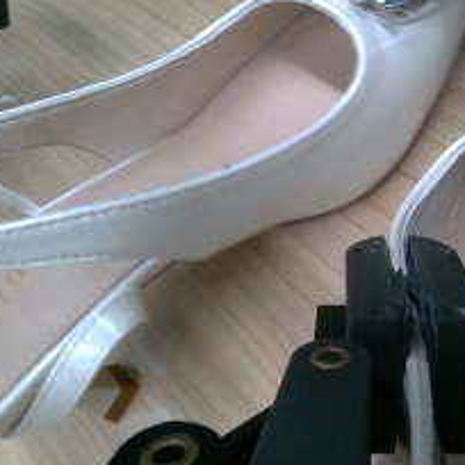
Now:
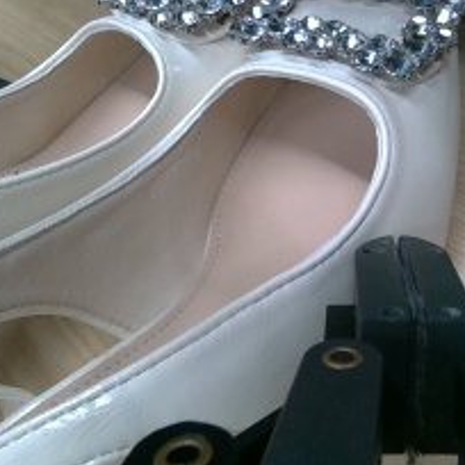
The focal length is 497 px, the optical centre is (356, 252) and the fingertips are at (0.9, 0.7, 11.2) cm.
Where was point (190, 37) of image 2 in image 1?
[390, 17]
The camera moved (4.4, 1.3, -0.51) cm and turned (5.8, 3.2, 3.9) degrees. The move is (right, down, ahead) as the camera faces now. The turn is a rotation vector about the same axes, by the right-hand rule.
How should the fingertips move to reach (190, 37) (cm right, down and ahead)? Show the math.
Same point in image 1: (390, 17)
Lens distortion: small
Without the rotation = (390, 17) rotated by (-5.8, -3.2, -3.9) degrees = (348, 75)
Parallax in x = 348 - 190 = 158 px
Pixels from centre = 348 - 356 = -8 px
Depth = (focal length * move right - pixels from centre * move ahead) / parallax = (497 * 4.4 - (-8) * (-0.51)) / 158 = (2186.8 - 4.08) / 158 = 2182.72 / 158 = 13.8 cm
Right of the camera = (x - centre x) * depth / focal length = (190 - 356) * 13.8 / 497 = -4.6 cm
Down from the camera = (y - centre y) * depth / focal length = (37 - 252) * 13.8 / 497 = -6.0 cm
From the fingertips = (right, down, depth) - fingertips = (-4.6, -6.0, 13.8) - (0.9, 0.7, 11.2) = (-5.5, -6.7, 2.6) cm
Is that point where the fingertips would close? no
